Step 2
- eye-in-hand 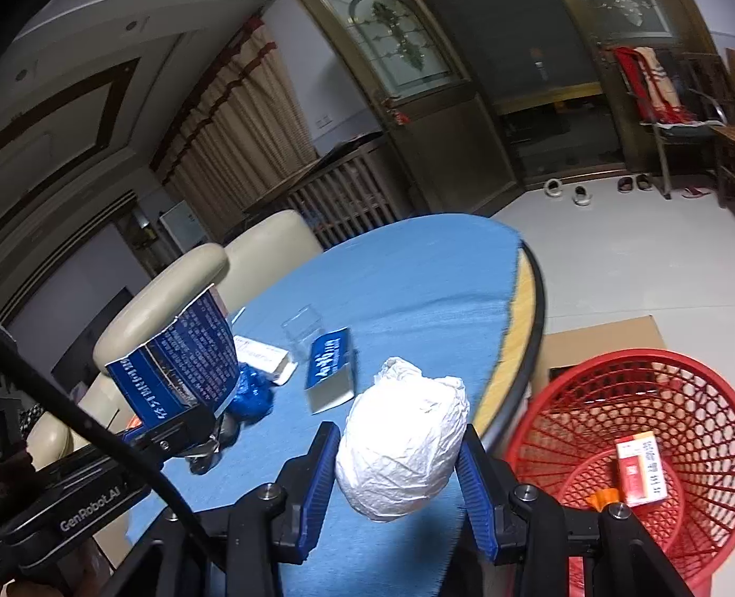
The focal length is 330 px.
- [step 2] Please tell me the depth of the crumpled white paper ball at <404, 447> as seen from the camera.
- around 9 centimeters
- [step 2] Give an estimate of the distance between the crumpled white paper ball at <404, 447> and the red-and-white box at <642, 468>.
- around 32 centimeters
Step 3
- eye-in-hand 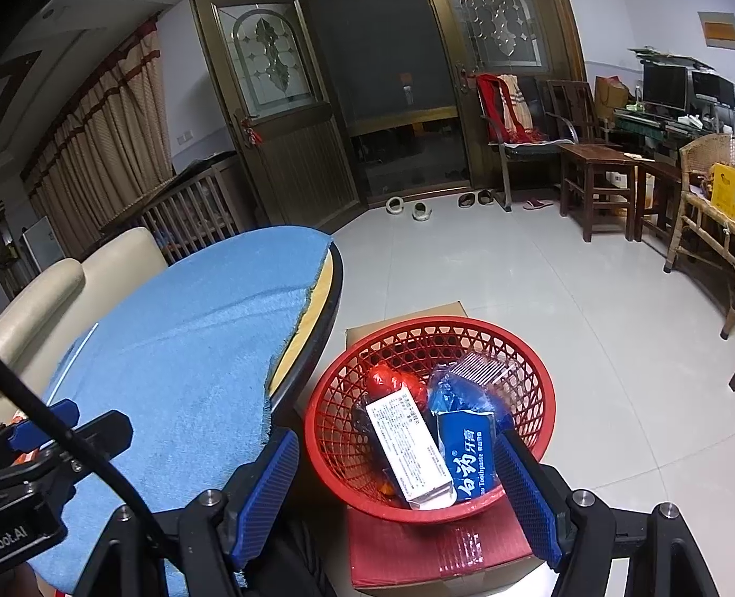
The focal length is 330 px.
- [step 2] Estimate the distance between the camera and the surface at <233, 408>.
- around 38 centimeters
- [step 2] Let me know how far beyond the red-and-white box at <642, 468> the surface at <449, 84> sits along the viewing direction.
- around 162 centimeters
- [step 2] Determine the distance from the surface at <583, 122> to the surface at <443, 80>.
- around 118 centimeters
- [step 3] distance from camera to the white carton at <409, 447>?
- around 28 centimeters
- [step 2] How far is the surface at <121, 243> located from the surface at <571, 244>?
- around 550 centimeters
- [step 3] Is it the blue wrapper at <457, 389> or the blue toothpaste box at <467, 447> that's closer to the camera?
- the blue toothpaste box
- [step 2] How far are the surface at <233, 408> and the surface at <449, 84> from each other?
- around 229 centimeters
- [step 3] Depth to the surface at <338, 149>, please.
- around 239 centimeters
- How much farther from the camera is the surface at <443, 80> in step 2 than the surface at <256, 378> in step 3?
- 152 centimeters
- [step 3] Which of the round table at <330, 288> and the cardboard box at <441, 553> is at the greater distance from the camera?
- the round table
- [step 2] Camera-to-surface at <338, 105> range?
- around 258 centimeters
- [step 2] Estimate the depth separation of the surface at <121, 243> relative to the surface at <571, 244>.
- around 250 centimeters
